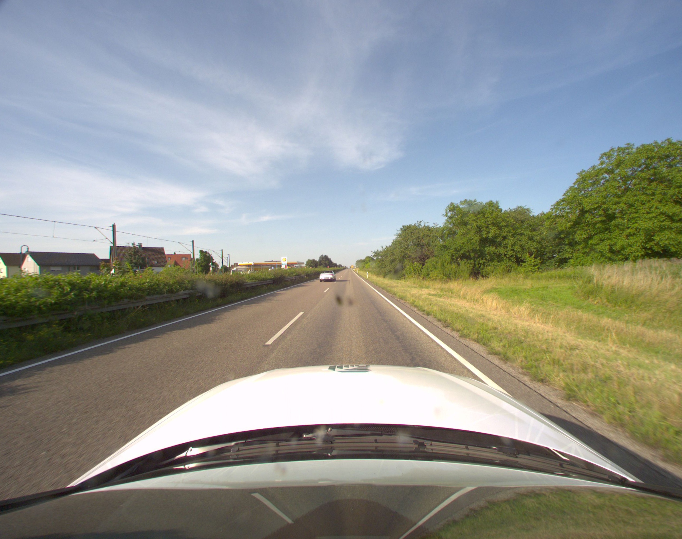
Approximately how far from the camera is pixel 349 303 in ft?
36.9

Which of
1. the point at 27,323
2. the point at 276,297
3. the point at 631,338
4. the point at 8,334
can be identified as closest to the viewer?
the point at 8,334

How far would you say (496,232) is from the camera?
30.4 m

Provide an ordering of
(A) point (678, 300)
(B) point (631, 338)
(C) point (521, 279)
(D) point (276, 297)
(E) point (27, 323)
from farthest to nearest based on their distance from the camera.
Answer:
(C) point (521, 279) → (D) point (276, 297) → (A) point (678, 300) → (B) point (631, 338) → (E) point (27, 323)

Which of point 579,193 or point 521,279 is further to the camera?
point 579,193

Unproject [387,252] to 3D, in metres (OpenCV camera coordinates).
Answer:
(7.41, -2.69, 45.29)

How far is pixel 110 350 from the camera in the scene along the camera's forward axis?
5.06 m

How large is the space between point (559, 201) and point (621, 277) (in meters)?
19.3

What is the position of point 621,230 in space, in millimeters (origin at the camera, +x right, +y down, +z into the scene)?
(25394, -3370, 23492)

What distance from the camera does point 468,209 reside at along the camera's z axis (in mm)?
32769

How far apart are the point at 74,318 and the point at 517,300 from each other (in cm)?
1798

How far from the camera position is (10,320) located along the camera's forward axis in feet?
16.2

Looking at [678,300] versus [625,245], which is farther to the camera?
[625,245]

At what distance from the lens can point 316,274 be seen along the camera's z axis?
48.9 meters

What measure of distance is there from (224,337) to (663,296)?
1495 centimetres

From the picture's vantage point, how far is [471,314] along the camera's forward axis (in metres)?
8.12

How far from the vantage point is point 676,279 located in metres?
12.3

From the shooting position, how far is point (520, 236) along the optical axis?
31.2 m

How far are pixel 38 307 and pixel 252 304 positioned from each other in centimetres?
671

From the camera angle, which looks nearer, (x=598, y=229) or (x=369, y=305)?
(x=369, y=305)

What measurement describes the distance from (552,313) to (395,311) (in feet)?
23.9

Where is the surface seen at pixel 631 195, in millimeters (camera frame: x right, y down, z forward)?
(25436, -6318, 22707)

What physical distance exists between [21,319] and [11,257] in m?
114
